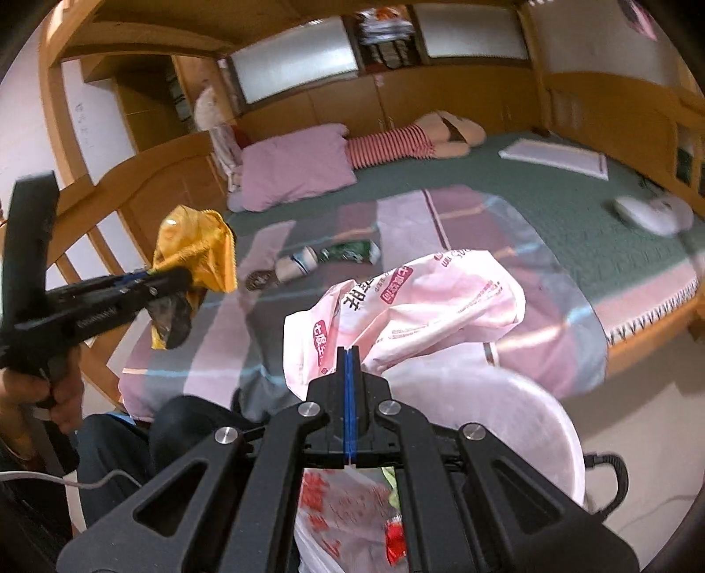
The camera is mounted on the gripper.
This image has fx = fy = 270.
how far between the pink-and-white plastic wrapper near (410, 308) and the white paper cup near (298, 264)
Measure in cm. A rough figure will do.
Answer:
Just about 46cm.
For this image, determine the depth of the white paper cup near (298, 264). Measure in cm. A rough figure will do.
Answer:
Maybe 58cm.
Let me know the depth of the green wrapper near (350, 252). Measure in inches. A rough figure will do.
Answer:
Somewhere near 23in.
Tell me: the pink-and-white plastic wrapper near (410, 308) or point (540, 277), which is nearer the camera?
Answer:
Pretty sure it's the pink-and-white plastic wrapper near (410, 308).
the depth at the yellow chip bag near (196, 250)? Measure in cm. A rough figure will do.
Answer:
19cm.
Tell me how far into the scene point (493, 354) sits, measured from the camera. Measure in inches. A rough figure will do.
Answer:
13in or so.
